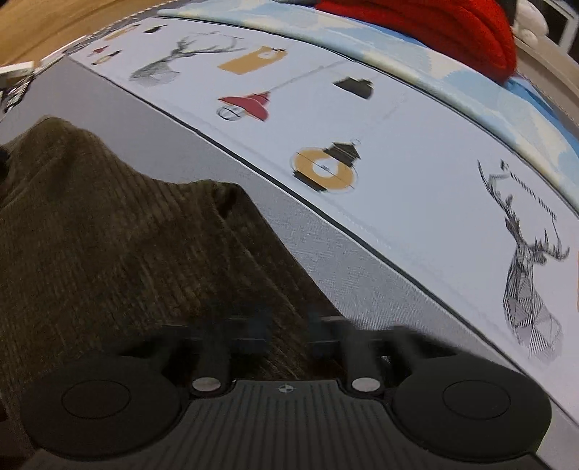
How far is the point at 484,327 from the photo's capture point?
18.2cm

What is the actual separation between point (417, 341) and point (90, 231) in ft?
0.72

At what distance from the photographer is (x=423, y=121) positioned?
0.32 m

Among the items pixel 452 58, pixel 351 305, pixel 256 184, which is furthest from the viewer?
pixel 452 58

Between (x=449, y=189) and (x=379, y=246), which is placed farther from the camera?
(x=449, y=189)

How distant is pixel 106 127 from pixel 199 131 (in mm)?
158

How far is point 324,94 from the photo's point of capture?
329mm

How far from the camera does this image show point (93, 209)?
7.06 inches

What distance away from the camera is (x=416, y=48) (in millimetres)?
455

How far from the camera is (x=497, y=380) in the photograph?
1.86 inches

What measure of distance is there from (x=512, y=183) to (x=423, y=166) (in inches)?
6.25

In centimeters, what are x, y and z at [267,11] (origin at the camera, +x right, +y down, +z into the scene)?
(-5.0, -63.8, 53.9)

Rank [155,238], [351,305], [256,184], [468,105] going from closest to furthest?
1. [155,238]
2. [351,305]
3. [256,184]
4. [468,105]

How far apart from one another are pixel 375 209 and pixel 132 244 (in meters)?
0.20

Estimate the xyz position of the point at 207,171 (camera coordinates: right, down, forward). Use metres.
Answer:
(-0.077, -0.070, 0.254)

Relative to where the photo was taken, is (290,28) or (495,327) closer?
(495,327)

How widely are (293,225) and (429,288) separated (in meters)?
0.13

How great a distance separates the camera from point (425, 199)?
24.6 cm

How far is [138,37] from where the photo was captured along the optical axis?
49.9 centimetres

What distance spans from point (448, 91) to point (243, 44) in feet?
1.30

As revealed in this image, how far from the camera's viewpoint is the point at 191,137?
0.917ft

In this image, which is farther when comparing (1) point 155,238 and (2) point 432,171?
(2) point 432,171

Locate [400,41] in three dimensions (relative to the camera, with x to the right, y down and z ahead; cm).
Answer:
(27.6, -48.3, 46.9)
